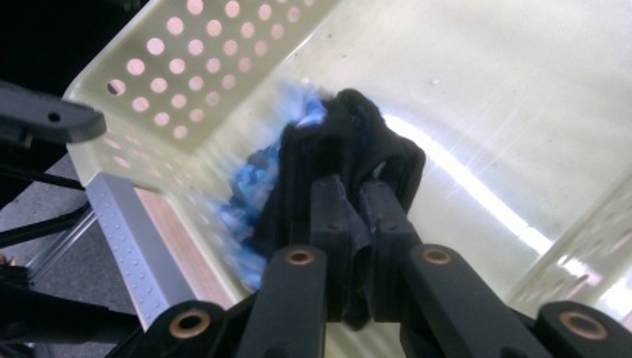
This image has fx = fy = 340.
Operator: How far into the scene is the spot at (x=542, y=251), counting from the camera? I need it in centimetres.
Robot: 14.0 cm
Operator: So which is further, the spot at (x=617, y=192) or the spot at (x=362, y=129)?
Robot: the spot at (x=617, y=192)
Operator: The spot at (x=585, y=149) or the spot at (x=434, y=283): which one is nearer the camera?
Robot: the spot at (x=434, y=283)
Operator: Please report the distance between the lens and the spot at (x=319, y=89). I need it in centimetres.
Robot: 21.0 cm
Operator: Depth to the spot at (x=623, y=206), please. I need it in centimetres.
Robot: 13.2 cm
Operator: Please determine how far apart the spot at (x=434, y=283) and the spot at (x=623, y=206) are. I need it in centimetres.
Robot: 12.5 cm
